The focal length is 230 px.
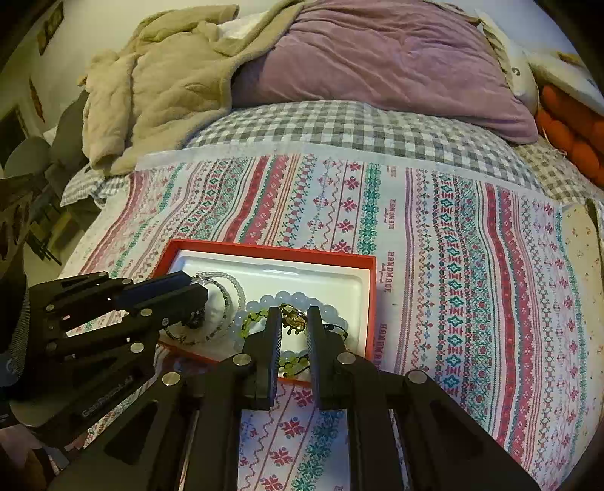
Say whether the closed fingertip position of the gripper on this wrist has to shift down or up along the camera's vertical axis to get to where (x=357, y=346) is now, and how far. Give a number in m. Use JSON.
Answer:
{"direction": "down", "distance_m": 0.031}

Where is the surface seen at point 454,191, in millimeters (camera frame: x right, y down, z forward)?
(215, -85, 251)

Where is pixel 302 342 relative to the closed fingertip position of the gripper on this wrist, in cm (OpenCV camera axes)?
(0.4, 2.8, 3.3)

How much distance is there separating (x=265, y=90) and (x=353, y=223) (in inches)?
18.71

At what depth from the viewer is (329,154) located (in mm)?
321

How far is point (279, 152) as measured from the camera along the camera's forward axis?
1.116 feet

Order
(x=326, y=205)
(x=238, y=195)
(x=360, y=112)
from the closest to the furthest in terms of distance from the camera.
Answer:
(x=326, y=205) → (x=238, y=195) → (x=360, y=112)

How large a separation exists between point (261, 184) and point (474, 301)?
31.3cm

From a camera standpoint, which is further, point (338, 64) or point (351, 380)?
point (338, 64)

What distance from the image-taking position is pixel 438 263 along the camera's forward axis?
0.721ft

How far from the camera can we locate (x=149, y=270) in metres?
0.276

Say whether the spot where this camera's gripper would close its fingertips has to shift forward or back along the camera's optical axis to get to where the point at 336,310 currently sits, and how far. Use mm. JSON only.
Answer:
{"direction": "forward", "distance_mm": 48}

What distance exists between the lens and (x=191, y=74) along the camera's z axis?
47.0 centimetres

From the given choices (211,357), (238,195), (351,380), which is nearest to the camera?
(351,380)

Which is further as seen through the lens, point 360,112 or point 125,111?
point 125,111

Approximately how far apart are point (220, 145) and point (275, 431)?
0.437 metres

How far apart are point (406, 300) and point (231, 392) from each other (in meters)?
0.198

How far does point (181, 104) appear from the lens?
1.619 feet

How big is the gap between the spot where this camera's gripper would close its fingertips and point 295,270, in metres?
0.075

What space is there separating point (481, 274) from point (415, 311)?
3.97 inches

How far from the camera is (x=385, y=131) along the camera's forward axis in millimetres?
341

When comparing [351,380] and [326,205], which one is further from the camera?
[326,205]

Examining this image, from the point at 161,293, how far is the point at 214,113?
1.809 feet

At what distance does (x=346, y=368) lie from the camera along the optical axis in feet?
0.239

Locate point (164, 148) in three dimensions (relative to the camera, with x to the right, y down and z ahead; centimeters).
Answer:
(-29.5, -23.7, 42.1)

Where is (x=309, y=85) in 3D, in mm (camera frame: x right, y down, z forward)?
(35, -423, 466)

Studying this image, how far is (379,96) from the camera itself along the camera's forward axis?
44.1 cm
